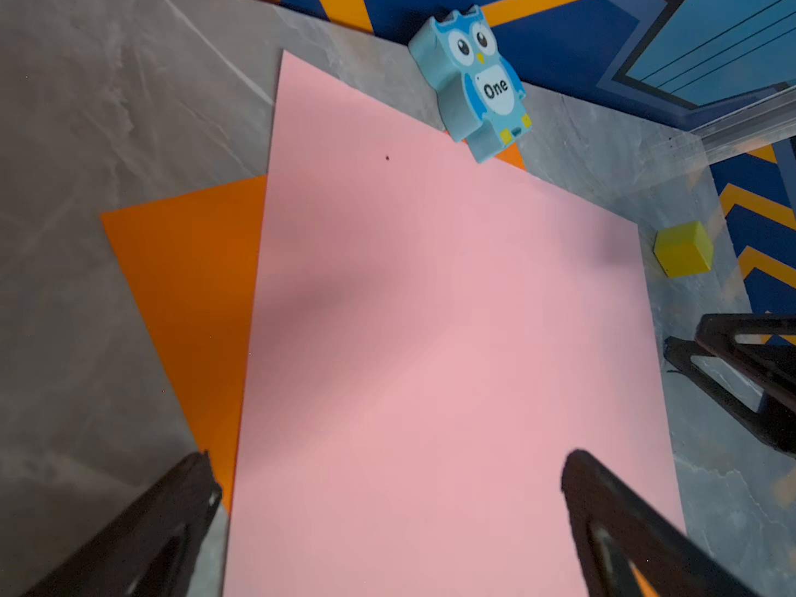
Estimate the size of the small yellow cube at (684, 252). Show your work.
Physical size ≈ 3.9 cm
Opposite edges: (677, 226), (690, 274)
Size in pixels = √((690 - 677)² + (274 - 226)²) = 50 px
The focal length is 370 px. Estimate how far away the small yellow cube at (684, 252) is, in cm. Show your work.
Distance from the camera = focal length × physical size / size in pixels = 370 × 3.9 / 50 = 28.9 cm
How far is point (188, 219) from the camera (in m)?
0.12
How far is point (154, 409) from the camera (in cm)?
10.2
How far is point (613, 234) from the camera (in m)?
0.28
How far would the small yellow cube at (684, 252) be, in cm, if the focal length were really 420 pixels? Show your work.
Distance from the camera = focal length × physical size / size in pixels = 420 × 3.9 / 50 = 32.8 cm
